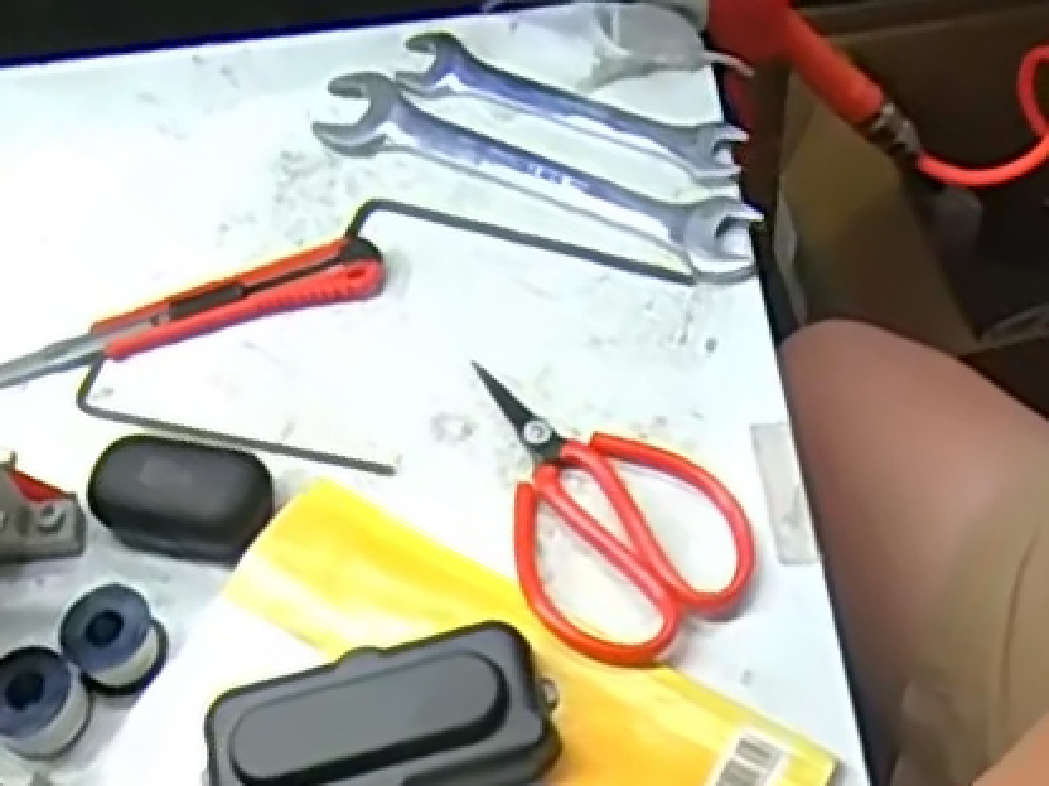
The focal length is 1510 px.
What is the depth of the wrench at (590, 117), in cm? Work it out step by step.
Edges: (410, 50), (736, 153)
Physical span across the line of sight ≈ 14.6 cm
Span in the image = √((736 − 410)² + (153 − 50)²) = 342 px
Distance from the camera = focal length × physical span ÷ span in the image = 1510 × 14.6 ÷ 342 = 64.5 cm
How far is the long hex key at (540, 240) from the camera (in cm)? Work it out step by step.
Edges: (344, 227), (696, 278)
Physical span across the line of sight ≈ 14.2 cm
Span in the image = √((696 − 344)² + (278 − 227)²) = 356 px
Distance from the camera = focal length × physical span ÷ span in the image = 1510 × 14.2 ÷ 356 = 60.2 cm
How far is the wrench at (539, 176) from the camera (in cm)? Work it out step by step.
Edges: (314, 122), (751, 268)
Physical span across the line of sight ≈ 19.0 cm
Span in the image = √((751 − 314)² + (268 − 122)²) = 461 px
Distance from the camera = focal length × physical span ÷ span in the image = 1510 × 19.0 ÷ 461 = 62.2 cm
